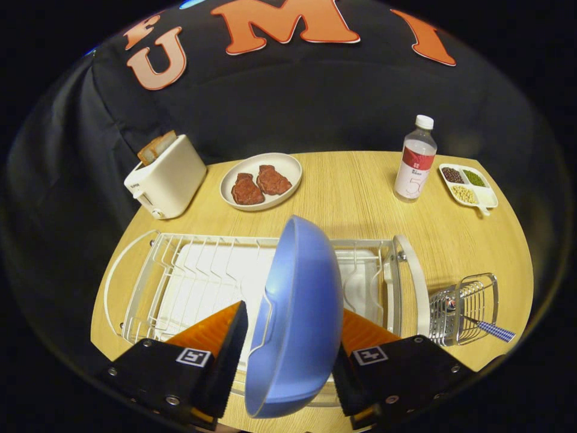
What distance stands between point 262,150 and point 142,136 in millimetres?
516

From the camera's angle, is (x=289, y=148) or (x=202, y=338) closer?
(x=202, y=338)

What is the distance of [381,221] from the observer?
0.318 m

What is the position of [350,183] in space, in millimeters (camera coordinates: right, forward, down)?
(129, 393, -79)

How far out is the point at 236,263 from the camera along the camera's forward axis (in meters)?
0.300

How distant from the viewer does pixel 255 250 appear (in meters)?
0.307

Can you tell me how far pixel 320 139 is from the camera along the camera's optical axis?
52.7 centimetres

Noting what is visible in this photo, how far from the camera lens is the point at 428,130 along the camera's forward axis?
21.6 centimetres

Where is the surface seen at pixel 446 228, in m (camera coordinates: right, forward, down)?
(0.290, 0.274, 0.021)

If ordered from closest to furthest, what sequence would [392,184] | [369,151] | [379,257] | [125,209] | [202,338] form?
[202,338]
[379,257]
[392,184]
[369,151]
[125,209]

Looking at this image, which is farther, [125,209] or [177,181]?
[125,209]

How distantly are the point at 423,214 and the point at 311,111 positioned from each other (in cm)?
40.0

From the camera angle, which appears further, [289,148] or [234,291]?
[289,148]

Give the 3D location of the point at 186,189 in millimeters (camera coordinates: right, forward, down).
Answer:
(-240, 418, -77)

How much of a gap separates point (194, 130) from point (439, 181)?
72.9cm

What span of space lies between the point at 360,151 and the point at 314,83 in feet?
0.796

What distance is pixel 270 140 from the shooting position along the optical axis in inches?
21.97

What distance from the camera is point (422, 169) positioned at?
0.260 m

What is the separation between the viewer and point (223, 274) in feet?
0.954

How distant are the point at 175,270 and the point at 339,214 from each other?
0.326 meters

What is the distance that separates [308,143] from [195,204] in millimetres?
372

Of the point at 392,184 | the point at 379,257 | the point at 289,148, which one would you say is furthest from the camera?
the point at 289,148

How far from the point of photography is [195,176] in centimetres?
45.1
